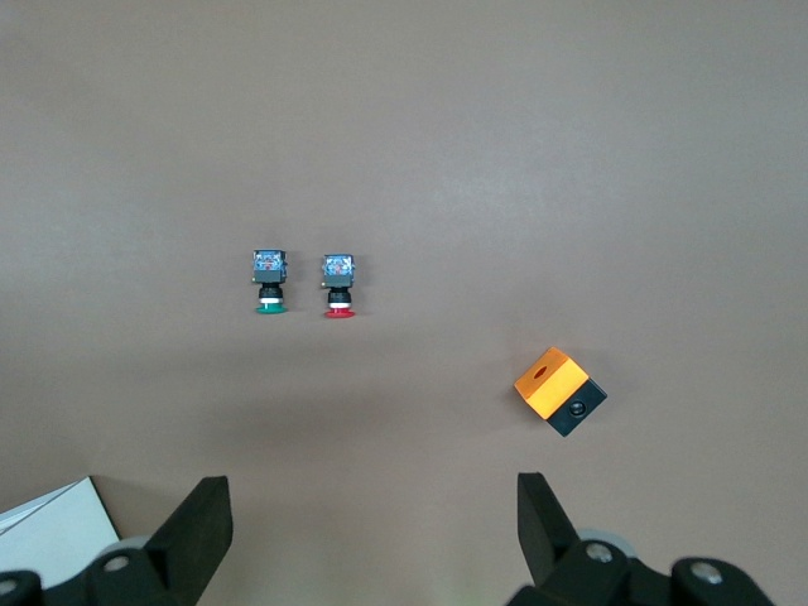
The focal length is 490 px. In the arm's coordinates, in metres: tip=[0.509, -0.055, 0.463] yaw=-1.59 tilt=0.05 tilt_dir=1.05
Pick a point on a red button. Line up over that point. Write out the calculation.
Red button: at (336, 284)
Spot straight below the gripper: (412, 318)
Gap right in the image ≈ -0.091 m
Gap up in the image ≈ 0.046 m
Image right, in the arm's axes = (cos(yaw), sin(yaw)) = (cos(-1.59), sin(-1.59)) = (-0.019, -1.000)
Image up, in the arm's axes = (-sin(yaw), cos(yaw)) = (1.000, -0.019)
Move = gap right × image right + gap up × image up = -0.091 × (-0.019, -1.000) + 0.046 × (1.000, -0.019) = (0.048, 0.090) m
Goal = tip + move = (0.509, -0.055) + (0.048, 0.090) = (0.557, 0.035) m
Distance to move = √(0.048² + 0.090²) = 0.102 m
Lined up already (within 0.02 m)? 0.102 ≥ 0.02, so no
